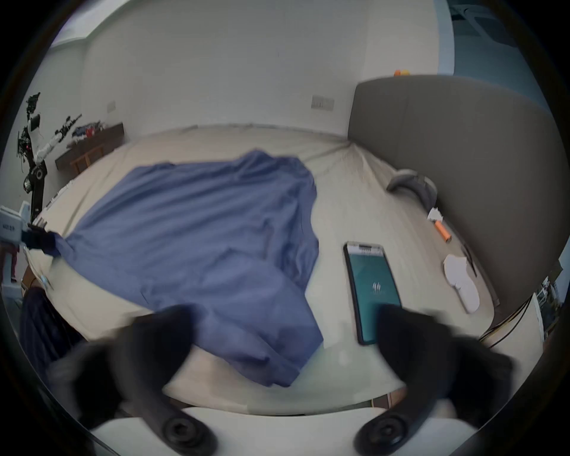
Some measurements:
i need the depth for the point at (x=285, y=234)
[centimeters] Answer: Close to 27.2 centimeters.
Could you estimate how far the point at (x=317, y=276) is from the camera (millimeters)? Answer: Its depth is about 226 millimeters.
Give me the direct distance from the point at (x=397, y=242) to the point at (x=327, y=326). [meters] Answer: Best guess: 0.228 meters.
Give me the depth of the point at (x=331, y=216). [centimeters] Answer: The depth is 33.2 centimeters.
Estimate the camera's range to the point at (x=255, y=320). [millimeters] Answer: I'd say 163 millimeters.
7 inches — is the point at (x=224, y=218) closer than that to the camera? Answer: no
